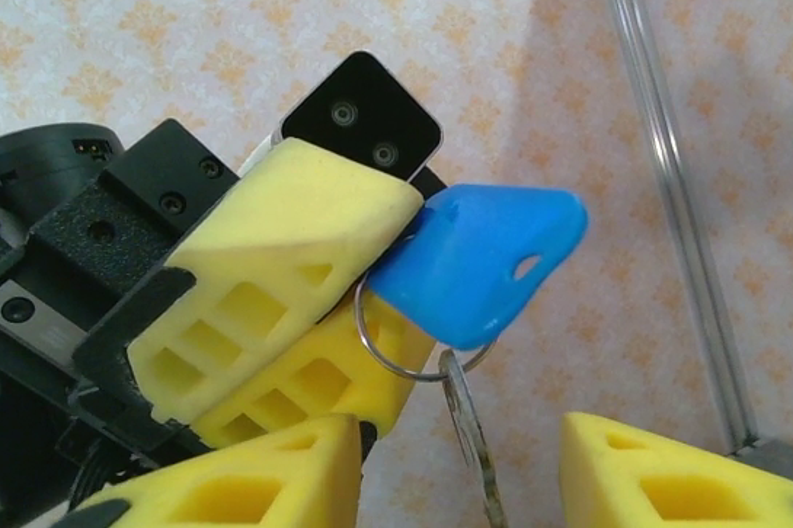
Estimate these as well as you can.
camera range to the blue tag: 6.8 cm
